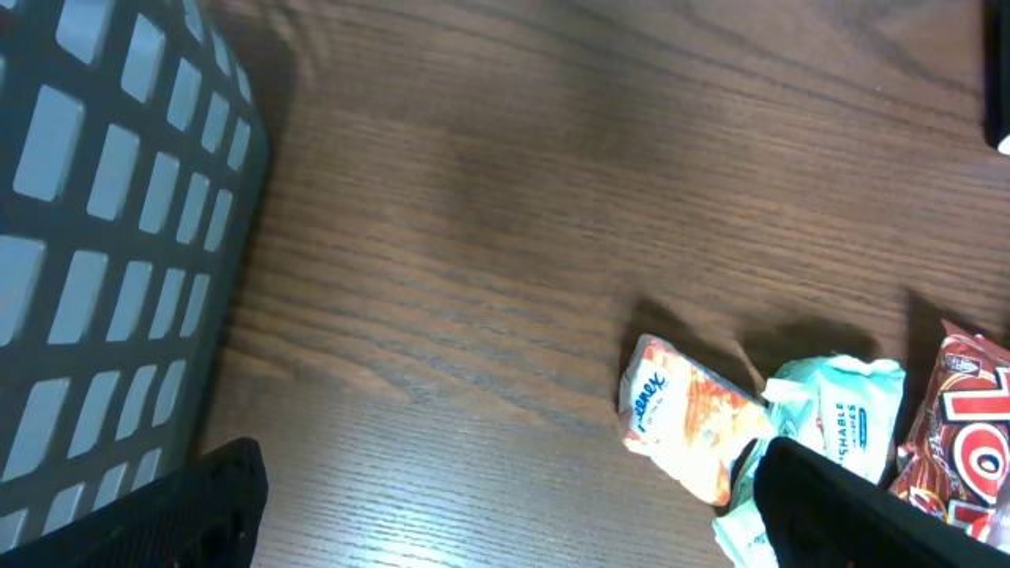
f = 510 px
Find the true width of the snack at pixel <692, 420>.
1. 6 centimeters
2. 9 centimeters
1. 6 centimeters
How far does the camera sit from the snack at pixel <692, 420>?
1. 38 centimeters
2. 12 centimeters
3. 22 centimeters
3. 22 centimeters
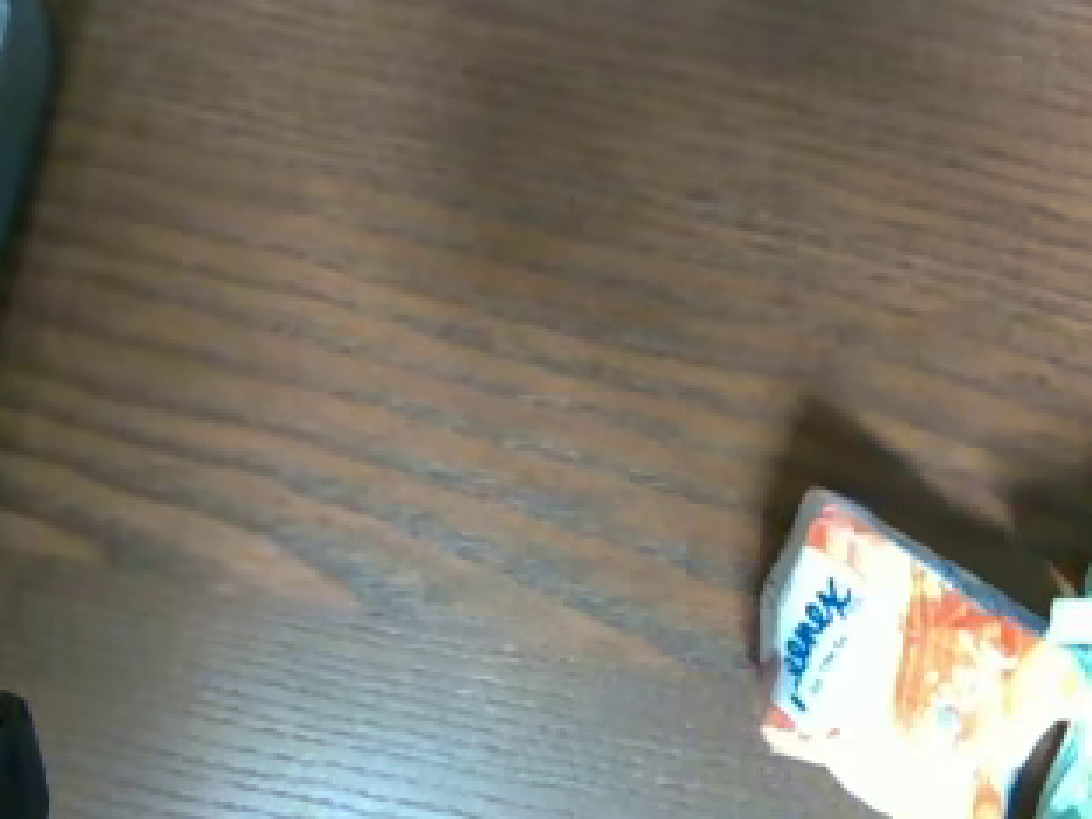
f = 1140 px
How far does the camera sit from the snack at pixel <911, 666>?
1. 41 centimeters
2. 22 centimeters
2. 22 centimeters
